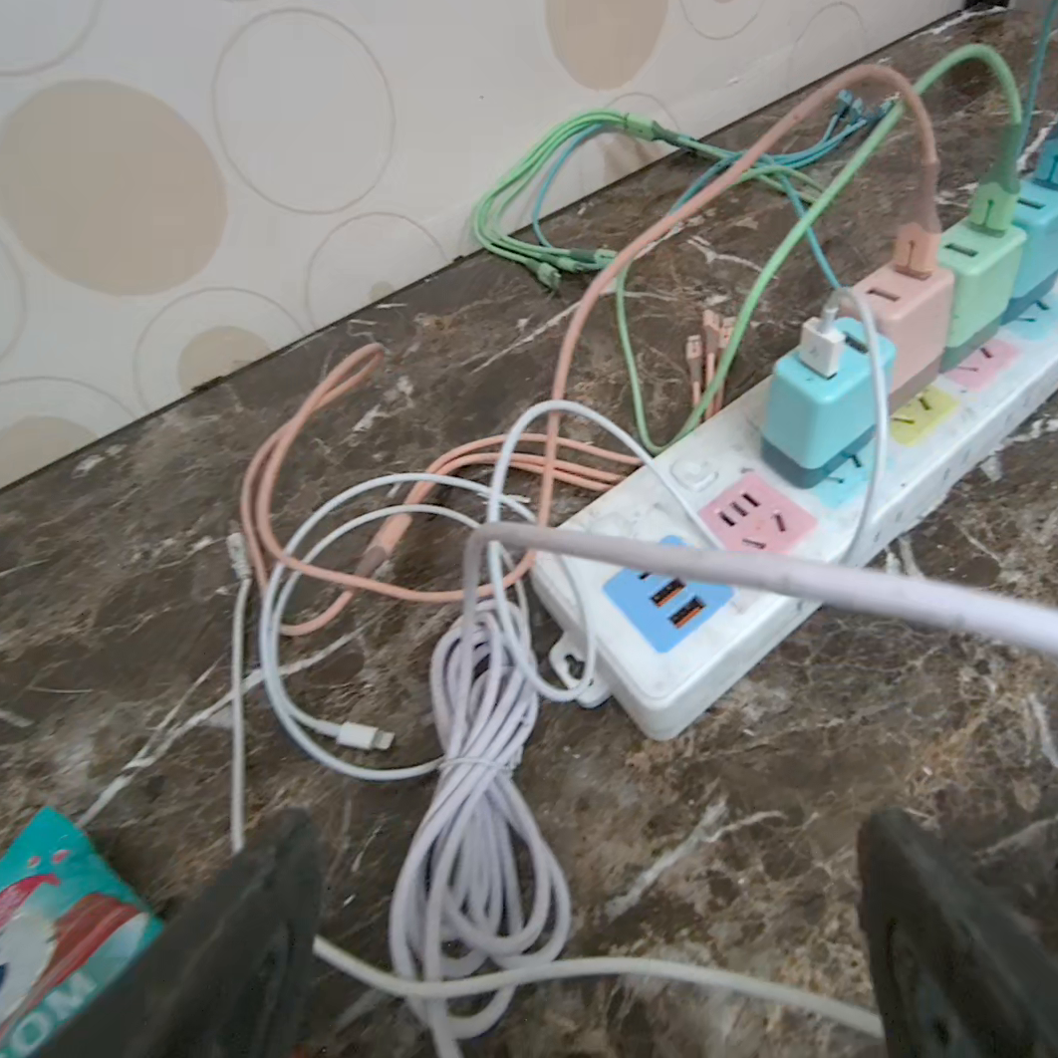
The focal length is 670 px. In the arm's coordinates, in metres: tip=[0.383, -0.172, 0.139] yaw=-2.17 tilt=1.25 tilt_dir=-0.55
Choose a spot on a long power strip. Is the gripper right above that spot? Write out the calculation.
Long power strip: pixel (681, 640)
Where the gripper would land: (656, 1003)
Gap right in the image: about 0.018 m
Gap up in the image: about 0.086 m
Image right, in the arm's axes = (cos(yaw), sin(yaw)) = (cos(-2.17), sin(-2.17)) = (-0.564, -0.826)
Image up, in the arm's axes = (-sin(yaw), cos(yaw)) = (0.826, -0.564)
Move = gap right * image right + gap up * image up = 0.018 * (-0.564, -0.826) + 0.086 * (0.826, -0.564) = (0.061, -0.063) m
Target = tip + move = (0.383, -0.172) + (0.061, -0.063) = (0.444, -0.235) m
Length of the move = sqrt(0.061^2 + (-0.063)^2) = 0.088 m
Lined up (within 0.02 m)? 0.088 >= 0.02, so no
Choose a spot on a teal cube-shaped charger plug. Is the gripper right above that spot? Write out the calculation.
Teal cube-shaped charger plug: pixel (1047, 216)
Where the gripper would land: (656, 1003)
Gap right in the image: about 0.178 m
Gap up in the image: about 0.218 m
Image right, in the arm's axes = (cos(yaw), sin(yaw)) = (cos(-2.17), sin(-2.17)) = (-0.564, -0.826)
Image up, in the arm's axes = (-sin(yaw), cos(yaw)) = (0.826, -0.564)
Move = gap right * image right + gap up * image up = 0.178 * (-0.564, -0.826) + 0.218 * (0.826, -0.564) = (0.080, -0.270) m
Target = tip + move = (0.383, -0.172) + (0.080, -0.270) = (0.463, -0.442) m
Length of the move = sqrt(0.080^2 + (-0.270)^2) = 0.282 m
Lined up (within 0.02 m)? 0.282 >= 0.02, so no
